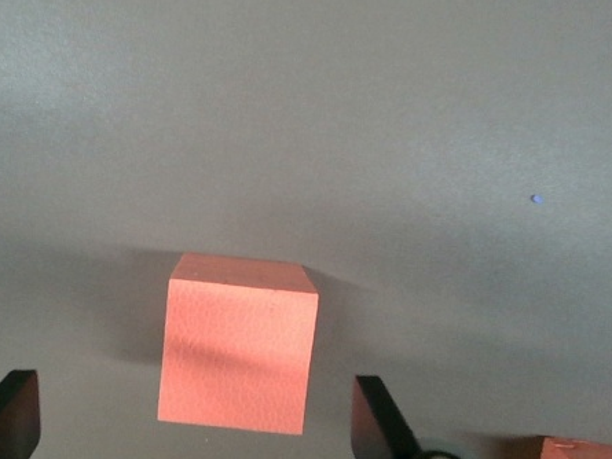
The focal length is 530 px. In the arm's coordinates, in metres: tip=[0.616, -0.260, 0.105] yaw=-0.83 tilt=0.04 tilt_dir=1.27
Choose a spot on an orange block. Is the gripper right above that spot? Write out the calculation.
Orange block: pixel (242, 315)
Where the gripper would land: (206, 349)
Gap right in the picture ~ 0.015 m
Gap up in the picture ~ 0.013 m
Picture right, in the arm's axes = (cos(yaw), sin(yaw)) = (cos(-0.83), sin(-0.83)) = (0.675, -0.738)
Picture up, in the arm's axes = (-sin(yaw), cos(yaw)) = (0.738, 0.675)
Move = gap right * picture right + gap up * picture up = 0.015 * (0.675, -0.738) + 0.013 * (0.738, 0.675) = (0.020, -0.002) m
New position = tip + move = (0.616, -0.260) + (0.020, -0.002) = (0.636, -0.262) m
Distance to move = sqrt(0.020**2 + (-0.002)**2) = 0.02010 m
Lined up (within 0.02 m)? 0.02010 >= 0.02, so no
